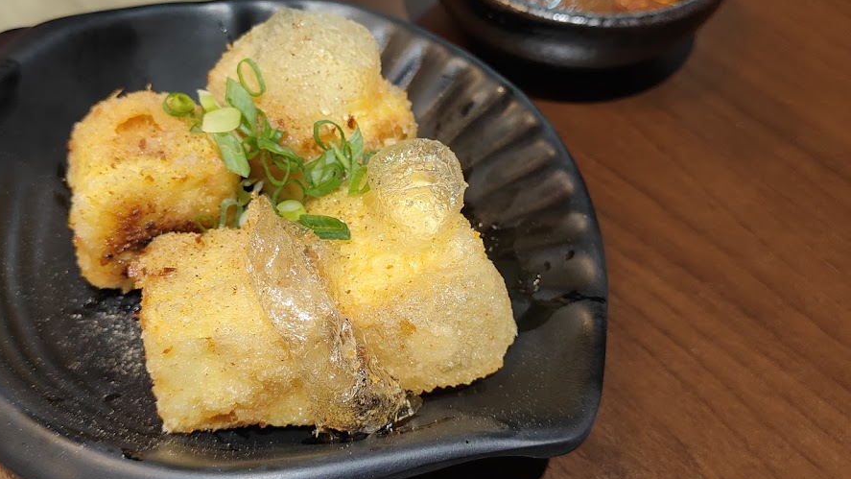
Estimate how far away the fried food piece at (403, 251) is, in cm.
25.2
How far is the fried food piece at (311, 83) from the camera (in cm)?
29.1
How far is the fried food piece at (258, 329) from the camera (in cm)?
24.2
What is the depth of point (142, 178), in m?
0.276
